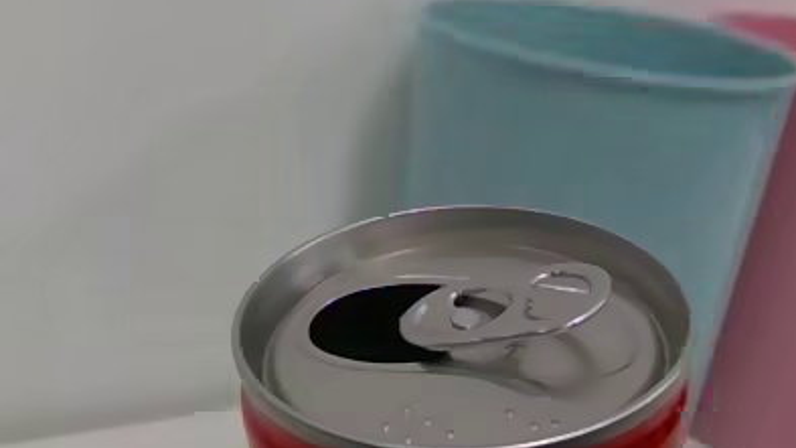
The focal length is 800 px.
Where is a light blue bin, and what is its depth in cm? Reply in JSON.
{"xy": [679, 142], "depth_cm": 27.6}
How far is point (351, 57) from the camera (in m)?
0.384
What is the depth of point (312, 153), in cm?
39.5
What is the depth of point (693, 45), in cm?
39.4
